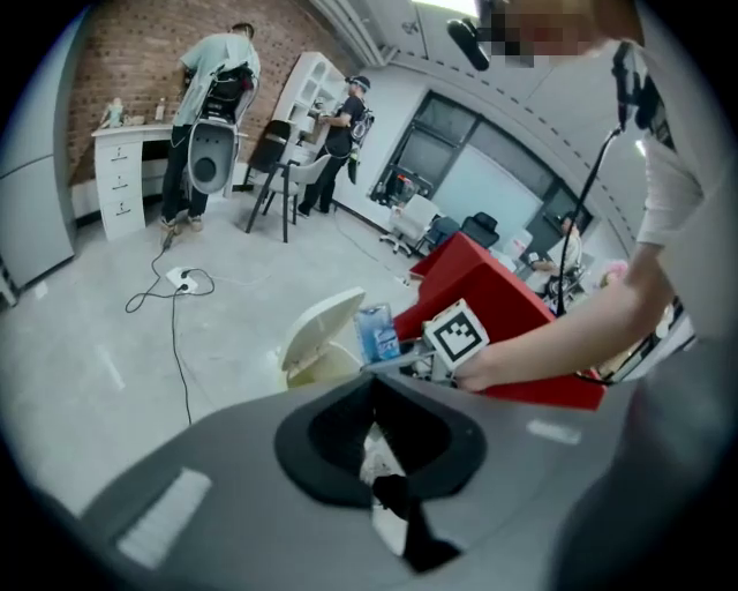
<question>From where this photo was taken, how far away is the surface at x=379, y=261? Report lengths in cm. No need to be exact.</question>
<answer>201 cm</answer>
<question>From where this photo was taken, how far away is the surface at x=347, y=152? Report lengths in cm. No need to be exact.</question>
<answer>170 cm</answer>
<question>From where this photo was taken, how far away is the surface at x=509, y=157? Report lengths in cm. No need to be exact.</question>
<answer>200 cm</answer>
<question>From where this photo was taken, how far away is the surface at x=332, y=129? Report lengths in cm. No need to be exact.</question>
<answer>148 cm</answer>
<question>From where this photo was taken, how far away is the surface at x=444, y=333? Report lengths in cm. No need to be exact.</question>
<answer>22 cm</answer>
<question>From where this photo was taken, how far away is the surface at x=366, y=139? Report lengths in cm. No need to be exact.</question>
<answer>229 cm</answer>
